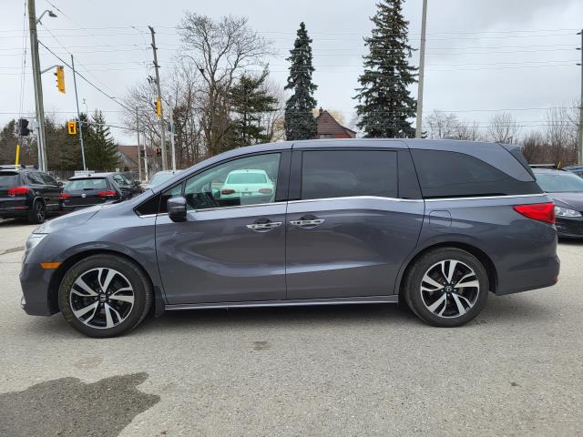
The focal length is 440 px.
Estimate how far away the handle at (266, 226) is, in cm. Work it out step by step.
Opposite edges: (246, 226), (282, 224)
Actual size ≈ 30.5 cm
Size in the image = √((282 - 246)² + (226 - 224)²) = 36 px
Depth = focal length · actual size / size in the image = 440 · 30.5 / 36 = 372.8 cm
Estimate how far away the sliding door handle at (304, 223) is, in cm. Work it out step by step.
Opposite edges: (289, 222), (324, 221)
Actual size ≈ 29.8 cm
Size in the image = √((324 - 289)² + (222 - 221)²) = 35 px
Depth = focal length · actual size / size in the image = 440 · 29.8 / 35 = 374.6 cm
